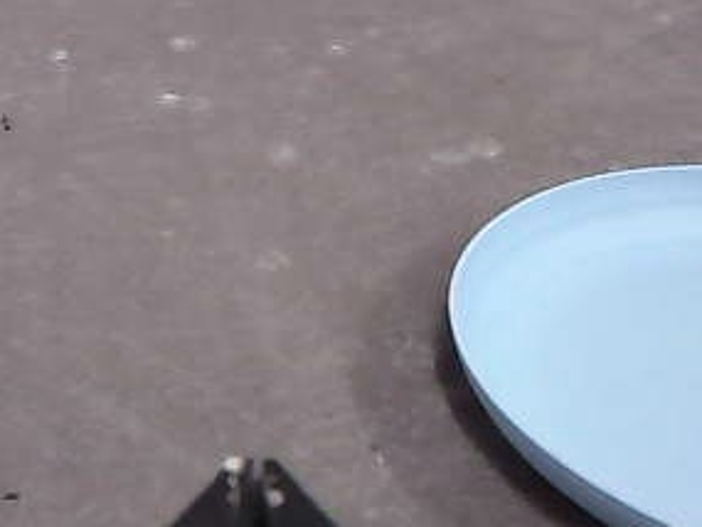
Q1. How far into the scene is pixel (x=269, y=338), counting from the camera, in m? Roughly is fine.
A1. 0.36

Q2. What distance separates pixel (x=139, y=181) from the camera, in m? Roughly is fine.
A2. 0.46

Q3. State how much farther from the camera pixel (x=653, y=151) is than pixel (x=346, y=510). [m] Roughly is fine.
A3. 0.19

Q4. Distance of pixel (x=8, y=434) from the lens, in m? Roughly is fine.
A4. 0.32

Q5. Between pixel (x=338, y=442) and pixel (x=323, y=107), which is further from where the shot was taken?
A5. pixel (x=323, y=107)

